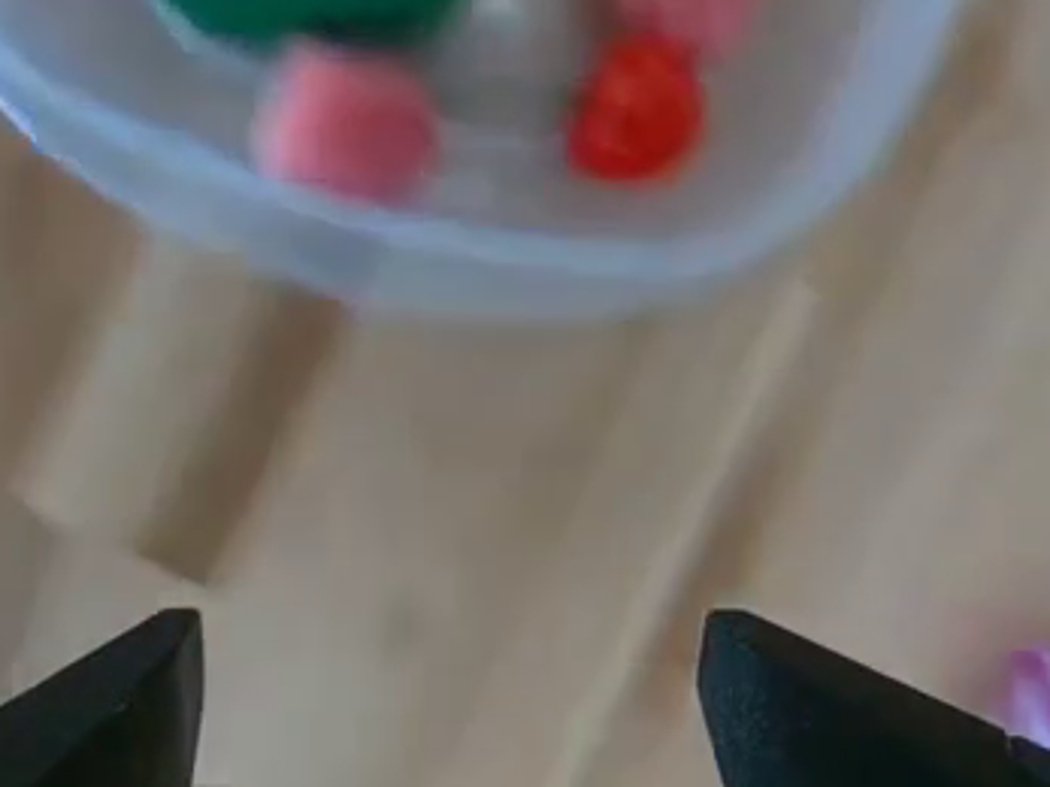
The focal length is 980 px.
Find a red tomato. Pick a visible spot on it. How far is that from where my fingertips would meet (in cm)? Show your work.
Where the fingertips would meet: pixel (473, 664), depth ≈ 11.0 cm
Red tomato: pixel (639, 113), depth ≈ 18.0 cm
Ahead = object depth − fingertip depth = 18.0 − 11.0 = 7.0 cm
Right of the fingertips ≈ 3.7 cm
Down from the fingertips ≈ -8.9 cm
Straight-line distance = √(ahead² + right² + down²) = √(7.0² + 3.7² + (-8.9)²) = 11.9 cm
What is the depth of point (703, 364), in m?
0.209
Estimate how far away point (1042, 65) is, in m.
0.207
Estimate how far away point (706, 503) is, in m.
0.213
